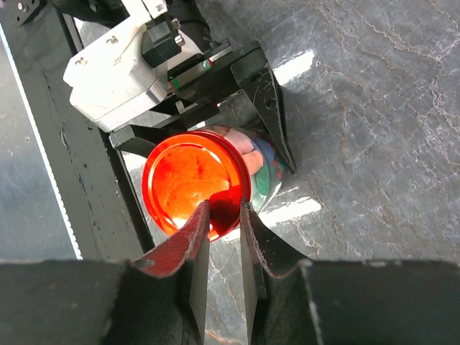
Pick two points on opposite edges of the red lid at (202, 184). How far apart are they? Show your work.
Physical span ≈ 6.2 cm
Edges: (143, 178), (250, 190)
Span in the image = √((250 - 143)² + (190 - 178)²) = 108 px
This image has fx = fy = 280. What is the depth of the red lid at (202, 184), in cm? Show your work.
Depth = focal length · physical span / span in the image = 280 · 6.2 / 108 = 16.1 cm
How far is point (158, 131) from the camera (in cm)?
22.3
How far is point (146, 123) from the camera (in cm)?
33.1
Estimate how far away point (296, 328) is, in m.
0.052
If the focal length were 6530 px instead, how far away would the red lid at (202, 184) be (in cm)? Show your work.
Depth = focal length · physical span / span in the image = 6530 · 6.2 / 108 = 374.9 cm
